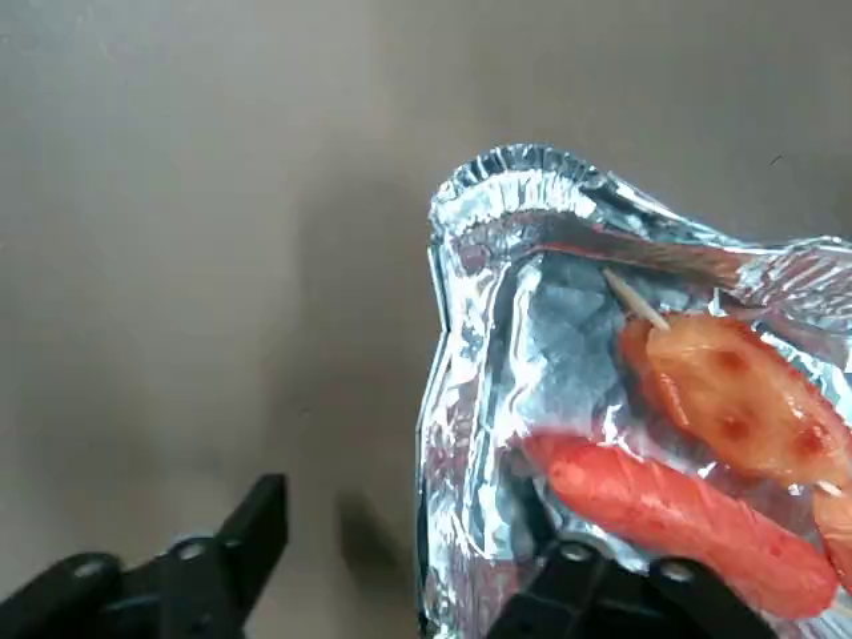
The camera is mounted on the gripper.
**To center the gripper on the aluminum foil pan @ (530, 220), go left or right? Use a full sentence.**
In the photo, the aluminum foil pan @ (530, 220) is found to the right of the gripper.

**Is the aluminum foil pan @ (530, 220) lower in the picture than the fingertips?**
No.

